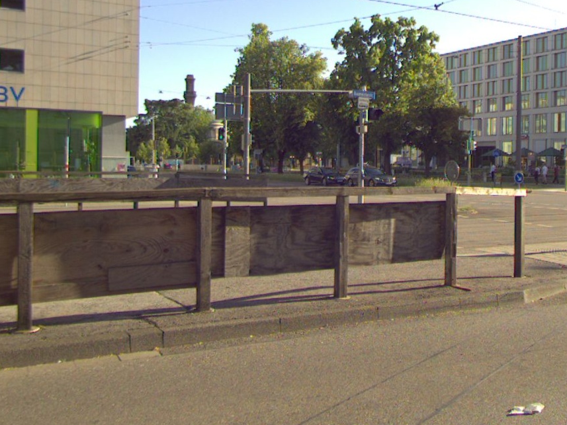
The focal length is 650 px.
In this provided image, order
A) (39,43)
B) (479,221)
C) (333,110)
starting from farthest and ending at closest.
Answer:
1. (333,110)
2. (39,43)
3. (479,221)

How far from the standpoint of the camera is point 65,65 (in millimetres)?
37800

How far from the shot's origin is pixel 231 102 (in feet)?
115

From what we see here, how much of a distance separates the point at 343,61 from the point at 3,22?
41022mm

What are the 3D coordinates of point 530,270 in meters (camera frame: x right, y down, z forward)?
(3.17, 0.71, 8.20)

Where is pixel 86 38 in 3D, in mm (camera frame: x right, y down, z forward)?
(-11321, -9726, 38151)

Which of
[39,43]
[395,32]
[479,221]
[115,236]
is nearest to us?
[115,236]

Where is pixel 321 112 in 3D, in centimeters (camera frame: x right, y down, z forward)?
(426, -1057, 7058)

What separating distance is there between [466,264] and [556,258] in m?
1.75

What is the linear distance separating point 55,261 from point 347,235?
2.75 m

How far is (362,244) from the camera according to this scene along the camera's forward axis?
6.70 m

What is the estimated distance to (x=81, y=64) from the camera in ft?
125

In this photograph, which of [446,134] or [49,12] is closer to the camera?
[49,12]

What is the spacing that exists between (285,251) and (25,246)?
2275 millimetres

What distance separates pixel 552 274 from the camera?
7672 millimetres

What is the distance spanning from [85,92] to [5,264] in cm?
3510

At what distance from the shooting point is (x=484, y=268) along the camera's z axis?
8225 millimetres

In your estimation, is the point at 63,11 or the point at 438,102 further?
the point at 438,102

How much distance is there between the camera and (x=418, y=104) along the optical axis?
57526mm

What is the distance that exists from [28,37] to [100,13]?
13.7ft

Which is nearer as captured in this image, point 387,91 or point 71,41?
point 71,41

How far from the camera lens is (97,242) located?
18.2 ft

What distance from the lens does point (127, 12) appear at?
3902cm
